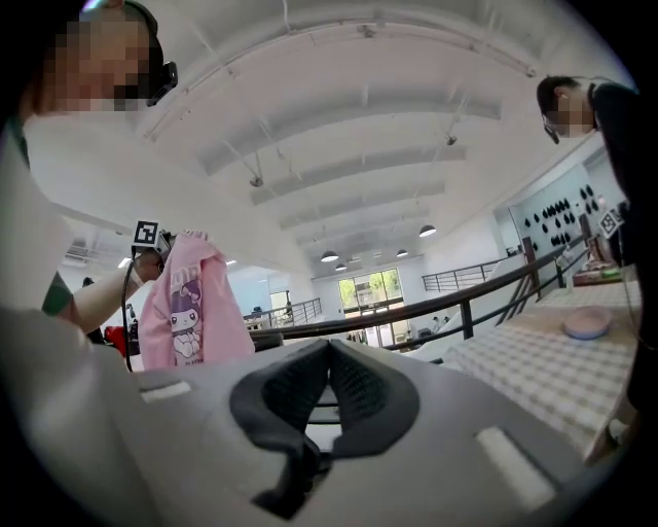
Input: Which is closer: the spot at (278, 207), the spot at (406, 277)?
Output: The spot at (278, 207).
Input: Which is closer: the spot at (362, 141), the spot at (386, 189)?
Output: The spot at (362, 141).
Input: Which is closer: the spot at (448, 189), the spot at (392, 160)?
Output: The spot at (392, 160).
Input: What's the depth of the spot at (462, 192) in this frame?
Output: 358 cm.
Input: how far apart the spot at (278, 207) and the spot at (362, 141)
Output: 279 cm.
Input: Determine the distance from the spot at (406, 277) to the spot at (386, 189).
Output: 432 cm.
